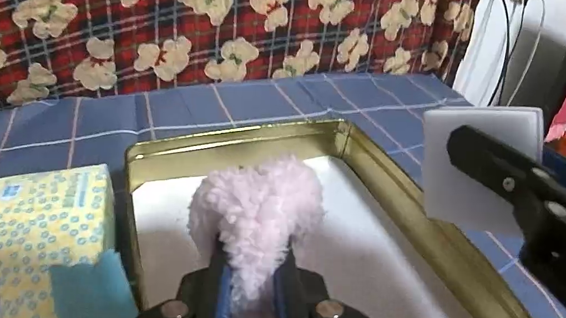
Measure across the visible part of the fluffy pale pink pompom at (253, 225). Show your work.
Real size ~ 4.9 cm
Endpoints: (201, 257), (320, 186)
Size in the image = sqrt((320 - 201)**2 + (257 - 186)**2) = 139 px
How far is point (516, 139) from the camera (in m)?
0.105
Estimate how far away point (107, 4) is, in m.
0.338
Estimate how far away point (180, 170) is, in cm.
26.8
